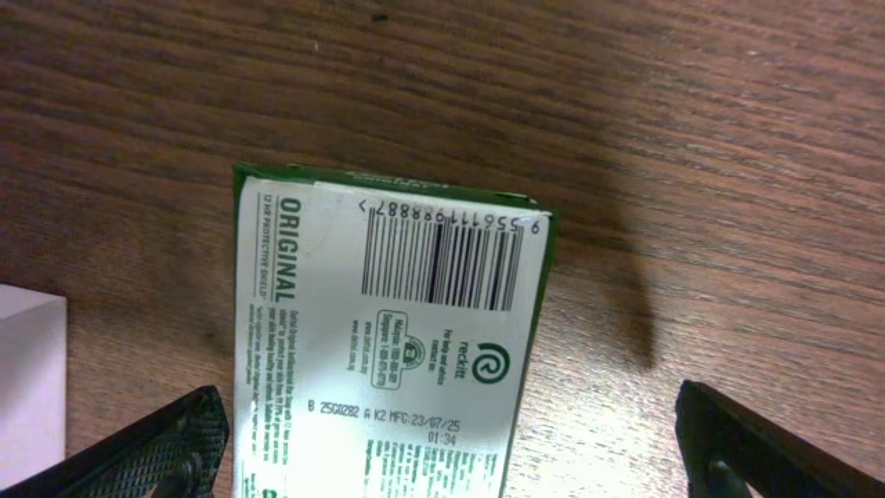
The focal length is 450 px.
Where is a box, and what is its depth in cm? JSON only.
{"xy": [392, 264], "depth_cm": 7.5}
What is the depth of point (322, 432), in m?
0.082
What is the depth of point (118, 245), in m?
0.105
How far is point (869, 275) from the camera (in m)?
0.102
